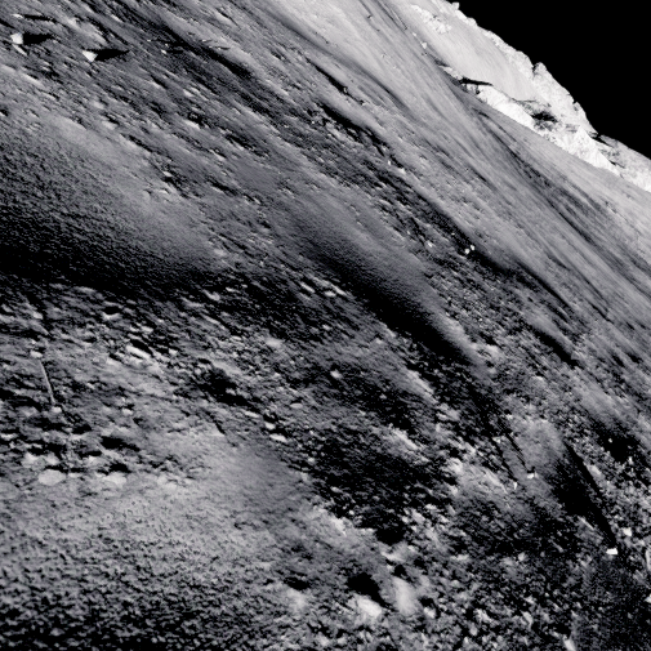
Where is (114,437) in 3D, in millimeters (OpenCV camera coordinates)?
(-505, 271, 1040)

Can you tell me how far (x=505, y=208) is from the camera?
23.9ft

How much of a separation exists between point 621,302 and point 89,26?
1149cm

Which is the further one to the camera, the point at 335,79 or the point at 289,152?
the point at 335,79

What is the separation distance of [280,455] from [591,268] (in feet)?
37.4

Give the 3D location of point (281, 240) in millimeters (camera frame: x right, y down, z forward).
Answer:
(-213, -430, 2121)

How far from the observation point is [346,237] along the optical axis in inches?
103

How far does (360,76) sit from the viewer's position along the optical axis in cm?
614

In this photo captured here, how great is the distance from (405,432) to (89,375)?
45.2 inches

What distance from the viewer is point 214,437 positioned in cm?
117

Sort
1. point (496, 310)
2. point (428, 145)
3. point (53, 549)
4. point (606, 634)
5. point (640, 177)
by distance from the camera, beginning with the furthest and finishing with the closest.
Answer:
point (640, 177) → point (428, 145) → point (496, 310) → point (606, 634) → point (53, 549)

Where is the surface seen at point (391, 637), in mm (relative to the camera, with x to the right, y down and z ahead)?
(175, 815, 1057)

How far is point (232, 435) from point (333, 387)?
501 millimetres

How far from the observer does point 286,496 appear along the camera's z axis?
1.17 meters

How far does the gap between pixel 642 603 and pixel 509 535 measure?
100 centimetres

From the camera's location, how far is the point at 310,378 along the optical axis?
5.13ft

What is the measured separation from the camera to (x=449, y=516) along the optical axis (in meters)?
1.52

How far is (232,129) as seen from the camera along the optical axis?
8.93 ft

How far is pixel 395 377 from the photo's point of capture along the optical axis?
6.24 feet

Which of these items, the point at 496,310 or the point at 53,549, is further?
the point at 496,310

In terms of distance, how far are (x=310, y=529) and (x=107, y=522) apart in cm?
50

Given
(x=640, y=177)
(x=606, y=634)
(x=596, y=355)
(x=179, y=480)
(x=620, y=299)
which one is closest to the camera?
(x=179, y=480)

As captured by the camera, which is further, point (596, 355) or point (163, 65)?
point (596, 355)
